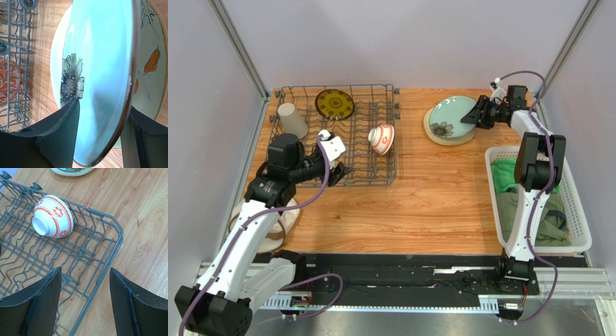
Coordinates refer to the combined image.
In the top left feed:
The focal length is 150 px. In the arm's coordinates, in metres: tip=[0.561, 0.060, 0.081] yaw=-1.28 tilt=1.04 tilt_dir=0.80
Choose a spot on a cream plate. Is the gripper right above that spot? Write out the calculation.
Cream plate: at (150, 80)
Going straight down, the gripper lands at: (127, 95)
Offset right in the image ≈ 0.038 m
Offset up in the image ≈ 0.020 m
Image right, in the arm's axes = (cos(yaw), sin(yaw)) = (cos(-1.28), sin(-1.28)) = (0.287, -0.958)
Image up, in the arm's axes = (-sin(yaw), cos(yaw)) = (0.958, 0.287)
Move = offset right × image right + offset up × image up = 0.038 × (0.287, -0.958) + 0.020 × (0.958, 0.287) = (0.030, -0.031) m
New position = tip + move = (0.561, 0.060) + (0.030, -0.031) = (0.591, 0.029) m
Distance to move = √(0.030² + (-0.031)²) = 0.043 m
Lined up (within 0.02 m)? 0.043 ≥ 0.02, so no
